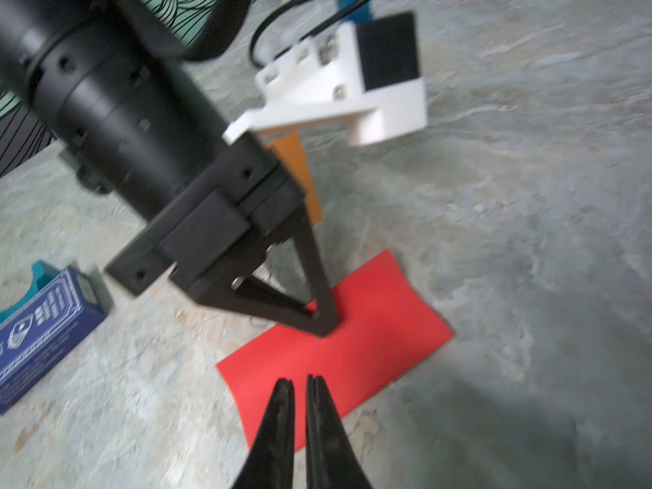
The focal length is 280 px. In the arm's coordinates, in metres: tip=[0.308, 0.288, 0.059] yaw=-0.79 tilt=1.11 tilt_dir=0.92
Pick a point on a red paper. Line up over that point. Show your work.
Red paper: pixel (392, 331)
Going straight down, the gripper lands at: (327, 418)
Error right in the image ≈ 0.039 m
Error up in the image ≈ 0.038 m
Image right, in the arm's axes = (cos(yaw), sin(yaw)) = (cos(-0.79), sin(-0.79)) = (0.704, -0.710)
Image up, in the arm's axes = (-sin(yaw), cos(yaw)) = (0.710, 0.704)
Move = error right × image right + error up × image up = 0.039 × (0.704, -0.710) + 0.038 × (0.710, 0.704) = (0.054, -0.001) m
Target = tip + move = (0.308, 0.288) + (0.054, -0.001) = (0.362, 0.287) m
Length of the move = √(0.054² + (-0.001)²) = 0.054 m
Lined up already (within 0.02 m)? 0.054 ≥ 0.02, so no
